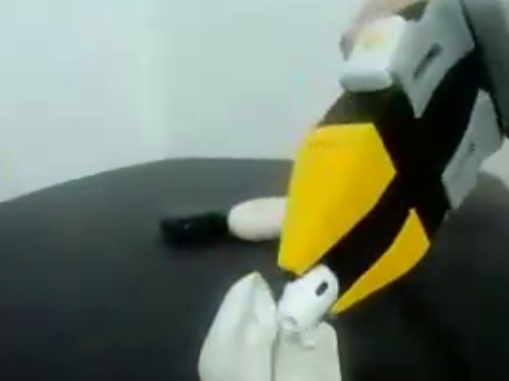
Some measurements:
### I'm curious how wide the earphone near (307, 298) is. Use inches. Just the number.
0.6

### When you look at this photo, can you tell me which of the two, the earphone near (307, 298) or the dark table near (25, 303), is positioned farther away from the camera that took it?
dark table

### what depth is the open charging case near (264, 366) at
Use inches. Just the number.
4.0

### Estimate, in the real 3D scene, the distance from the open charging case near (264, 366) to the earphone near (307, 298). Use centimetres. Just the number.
2.5

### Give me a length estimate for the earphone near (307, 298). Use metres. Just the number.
0.021

